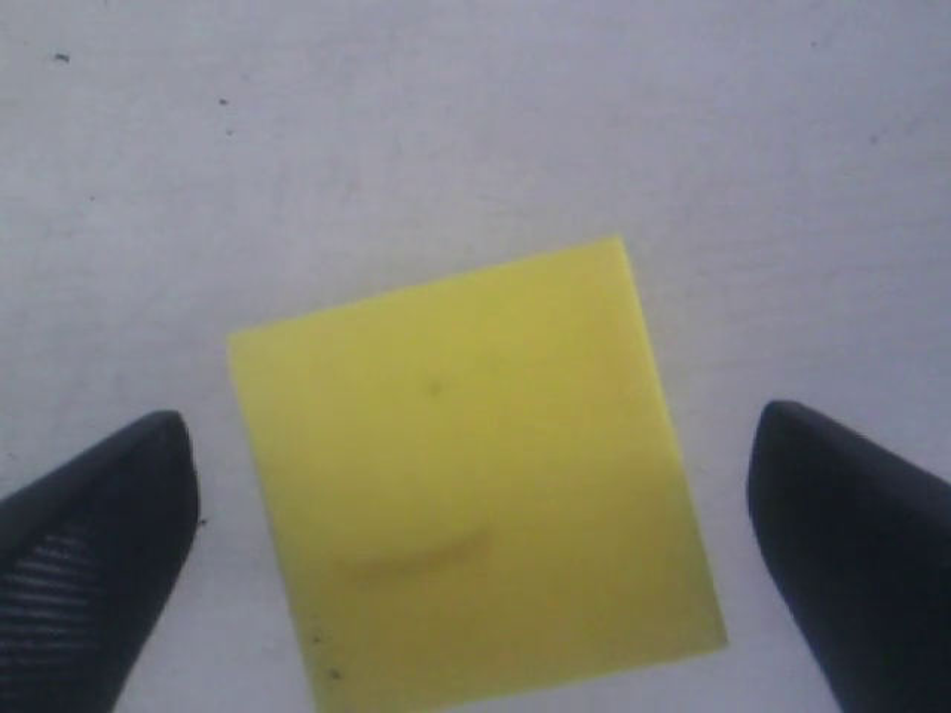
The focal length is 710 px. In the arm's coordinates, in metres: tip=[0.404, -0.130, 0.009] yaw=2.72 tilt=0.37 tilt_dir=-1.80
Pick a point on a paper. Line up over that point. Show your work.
Paper: at (464, 444)
Going straight down, the gripper lands at: (463, 491)
Gap right in the image ≈ 0.001 m
Gap up in the image ≈ 0.012 m
Image right, in the arm's axes = (cos(yaw), sin(yaw)) = (cos(2.72), sin(2.72)) = (-0.912, 0.409)
Image up, in the arm's axes = (-sin(yaw), cos(yaw)) = (-0.409, -0.912)
Move = gap right × image right + gap up × image up = 0.001 × (-0.912, 0.409) + 0.012 × (-0.409, -0.912) = (-0.006, -0.011) m
Target = tip + move = (0.404, -0.130) + (-0.006, -0.011) = (0.398, -0.141) m
Distance to move = √((-0.006)² + (-0.011)²) = 0.013 m
Already lined up (within 0.02 m)? 0.013 < 0.02, so yes
